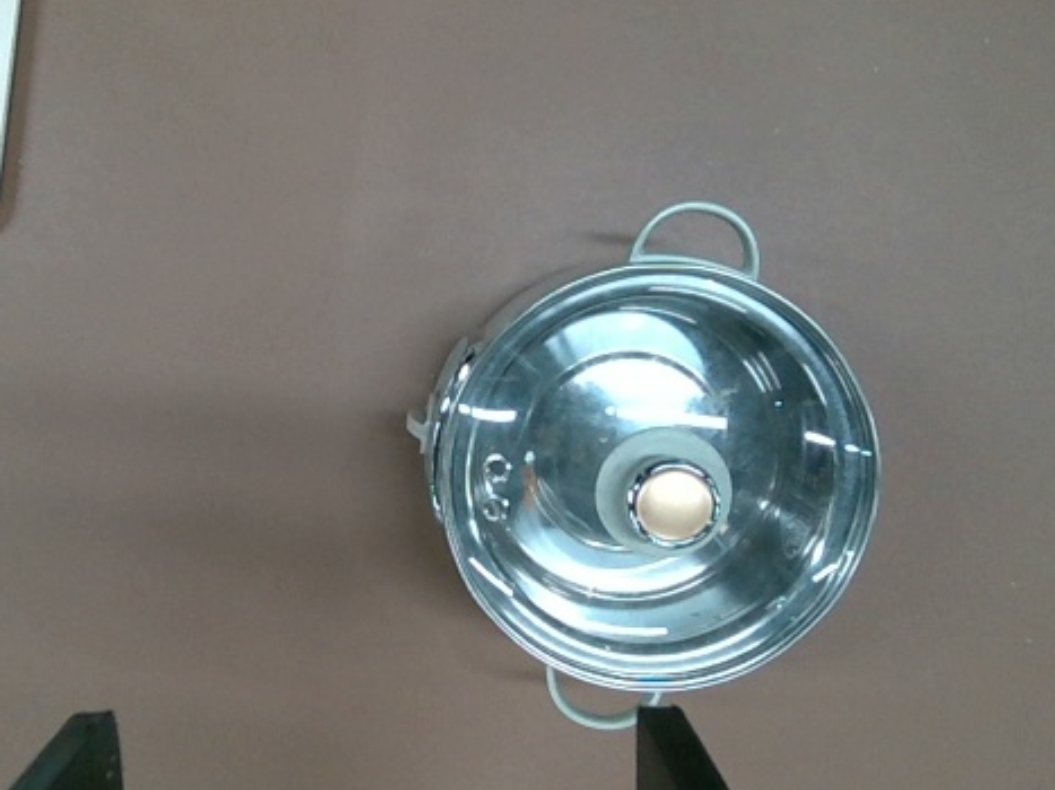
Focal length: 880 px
Q: Can you tell whether the lidded steel pot is broader than 100 millimeters? (yes/no)
A: Yes.
Q: Can you tell how far the lidded steel pot is from the camera?
A: 437 millimeters.
